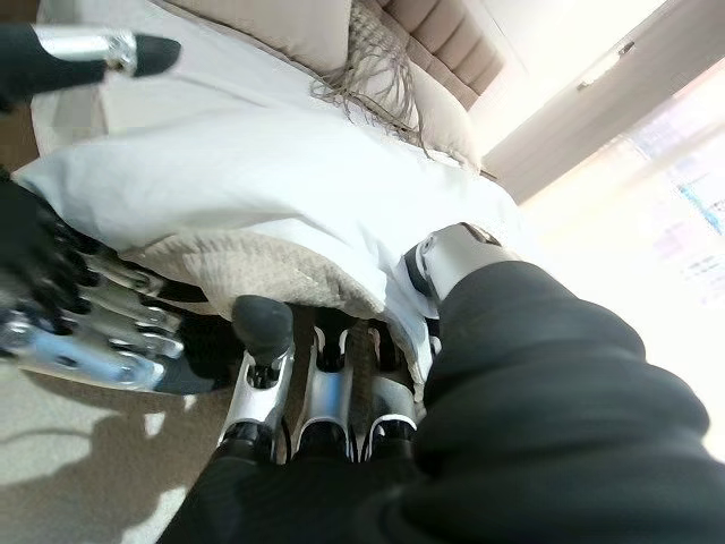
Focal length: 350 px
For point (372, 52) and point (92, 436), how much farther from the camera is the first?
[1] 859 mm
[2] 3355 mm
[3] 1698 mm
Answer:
1
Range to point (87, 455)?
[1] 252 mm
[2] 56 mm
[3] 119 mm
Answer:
1
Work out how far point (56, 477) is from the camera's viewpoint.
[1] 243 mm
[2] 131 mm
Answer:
1
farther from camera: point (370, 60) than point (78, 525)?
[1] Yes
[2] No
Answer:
1
